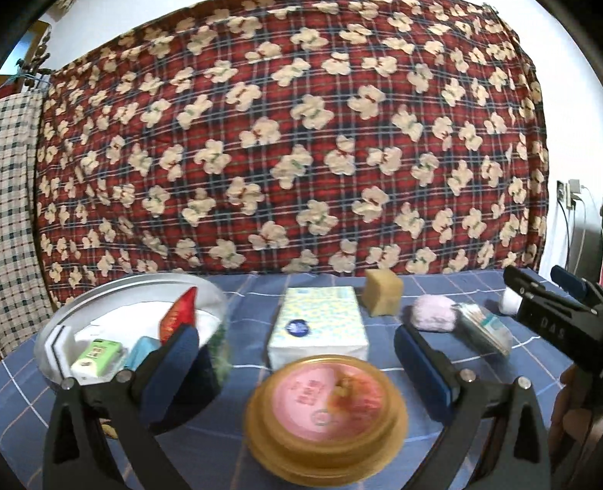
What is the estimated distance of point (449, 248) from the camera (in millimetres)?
483

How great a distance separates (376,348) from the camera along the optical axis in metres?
0.260

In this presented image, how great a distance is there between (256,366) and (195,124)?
1.472 ft

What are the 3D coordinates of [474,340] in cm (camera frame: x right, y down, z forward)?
(23.5, 12.4, 23.4)

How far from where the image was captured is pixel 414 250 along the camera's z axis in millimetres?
489

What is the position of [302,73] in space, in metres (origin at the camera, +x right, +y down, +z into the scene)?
(0.005, -0.346, 0.382)

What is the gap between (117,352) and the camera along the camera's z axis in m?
0.192

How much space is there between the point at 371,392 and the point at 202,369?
0.134m

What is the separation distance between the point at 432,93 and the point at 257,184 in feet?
1.449

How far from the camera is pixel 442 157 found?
0.428m

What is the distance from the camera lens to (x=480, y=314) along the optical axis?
0.793ft

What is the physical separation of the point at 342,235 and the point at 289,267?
12.9 cm

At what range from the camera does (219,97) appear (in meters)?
0.393

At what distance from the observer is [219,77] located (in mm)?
392

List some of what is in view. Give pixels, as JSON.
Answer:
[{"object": "round tin", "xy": [49, 334]}]

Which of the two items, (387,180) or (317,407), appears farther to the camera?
(387,180)

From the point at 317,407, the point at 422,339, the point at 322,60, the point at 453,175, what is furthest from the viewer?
the point at 453,175
